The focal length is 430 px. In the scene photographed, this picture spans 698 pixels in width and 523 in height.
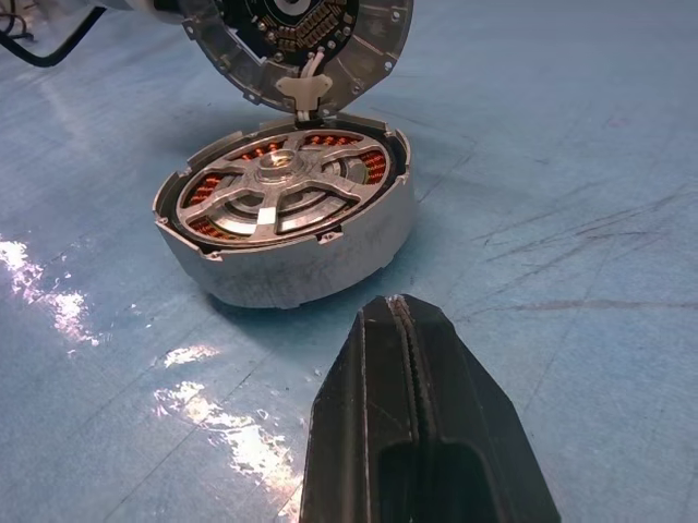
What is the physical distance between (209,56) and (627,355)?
0.19 m

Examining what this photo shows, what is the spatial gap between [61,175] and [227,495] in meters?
0.26

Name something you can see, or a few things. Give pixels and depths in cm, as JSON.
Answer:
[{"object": "motor housing", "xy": [287, 223], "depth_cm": 14.3}, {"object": "spoked rotor", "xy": [273, 196], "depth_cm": 15.2}]

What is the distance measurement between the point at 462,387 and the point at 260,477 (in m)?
0.07

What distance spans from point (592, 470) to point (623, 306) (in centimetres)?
5.4

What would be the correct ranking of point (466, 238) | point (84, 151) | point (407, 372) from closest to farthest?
point (407, 372)
point (466, 238)
point (84, 151)

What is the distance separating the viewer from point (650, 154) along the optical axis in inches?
7.26

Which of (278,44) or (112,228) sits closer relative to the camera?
(278,44)

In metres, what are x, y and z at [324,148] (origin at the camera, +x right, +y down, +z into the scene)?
(-0.008, -0.046, 0.177)

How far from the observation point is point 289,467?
0.377ft

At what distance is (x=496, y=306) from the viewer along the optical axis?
141 mm

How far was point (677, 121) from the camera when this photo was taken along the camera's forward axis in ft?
0.66

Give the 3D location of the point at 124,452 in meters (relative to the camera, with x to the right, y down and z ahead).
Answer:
(-0.065, 0.057, 0.127)

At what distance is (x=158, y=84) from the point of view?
1.258 ft

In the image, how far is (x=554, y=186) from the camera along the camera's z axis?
0.18m

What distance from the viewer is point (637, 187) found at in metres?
0.17

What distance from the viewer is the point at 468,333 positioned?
0.14 m

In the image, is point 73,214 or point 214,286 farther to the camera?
point 73,214
